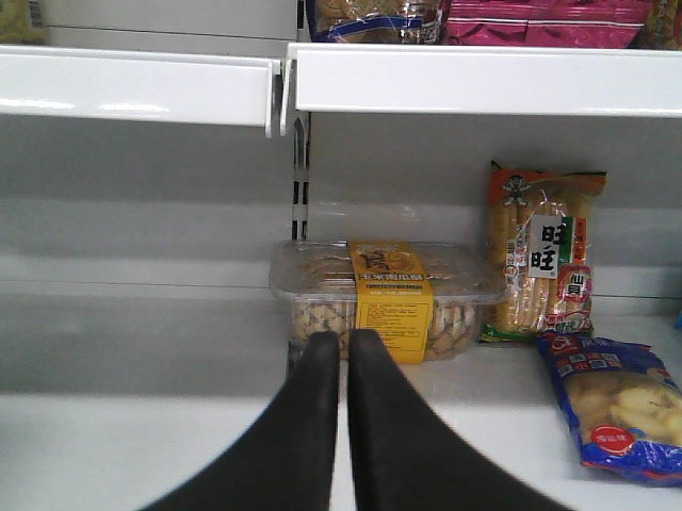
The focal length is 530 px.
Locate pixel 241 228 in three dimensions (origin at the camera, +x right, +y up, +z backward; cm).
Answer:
(-12.1, 1.2, -64.6)

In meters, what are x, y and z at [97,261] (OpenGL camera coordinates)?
(-0.299, -0.028, -0.655)

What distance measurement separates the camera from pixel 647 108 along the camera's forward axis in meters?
0.251

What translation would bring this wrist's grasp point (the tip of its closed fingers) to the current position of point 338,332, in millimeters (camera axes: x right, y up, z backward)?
(-2, -65, -412)

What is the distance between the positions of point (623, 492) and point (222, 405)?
0.333 metres

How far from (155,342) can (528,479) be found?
1.280 feet

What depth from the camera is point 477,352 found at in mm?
578

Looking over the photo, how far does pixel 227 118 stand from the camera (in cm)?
25.5

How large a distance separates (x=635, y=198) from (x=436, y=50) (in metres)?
0.501

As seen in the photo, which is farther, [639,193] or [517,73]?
[639,193]

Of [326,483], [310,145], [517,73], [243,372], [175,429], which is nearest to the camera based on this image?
[326,483]

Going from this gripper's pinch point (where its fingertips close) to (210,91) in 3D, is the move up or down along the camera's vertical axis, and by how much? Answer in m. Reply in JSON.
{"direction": "up", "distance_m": 0.101}

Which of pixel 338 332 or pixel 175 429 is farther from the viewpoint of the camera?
pixel 338 332

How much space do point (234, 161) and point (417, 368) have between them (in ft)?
1.024

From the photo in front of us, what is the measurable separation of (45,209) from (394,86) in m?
0.540

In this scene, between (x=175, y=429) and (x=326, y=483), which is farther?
(x=175, y=429)

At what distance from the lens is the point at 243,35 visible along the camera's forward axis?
0.575 metres

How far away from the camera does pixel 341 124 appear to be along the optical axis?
1.985 feet

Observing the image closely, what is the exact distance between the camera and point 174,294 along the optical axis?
2.199 feet

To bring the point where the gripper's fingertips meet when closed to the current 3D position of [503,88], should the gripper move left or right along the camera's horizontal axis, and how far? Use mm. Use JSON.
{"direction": "right", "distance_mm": 76}

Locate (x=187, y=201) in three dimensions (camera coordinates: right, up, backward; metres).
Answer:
(-0.184, 0.044, -0.634)

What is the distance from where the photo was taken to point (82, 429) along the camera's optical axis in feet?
1.452

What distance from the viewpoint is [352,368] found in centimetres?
9.9

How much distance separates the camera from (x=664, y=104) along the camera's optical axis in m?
0.251

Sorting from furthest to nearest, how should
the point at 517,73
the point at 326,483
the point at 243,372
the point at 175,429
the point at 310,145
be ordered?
the point at 310,145 > the point at 243,372 > the point at 175,429 > the point at 517,73 > the point at 326,483

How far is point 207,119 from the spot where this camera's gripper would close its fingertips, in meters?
0.173

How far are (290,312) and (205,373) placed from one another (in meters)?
0.102
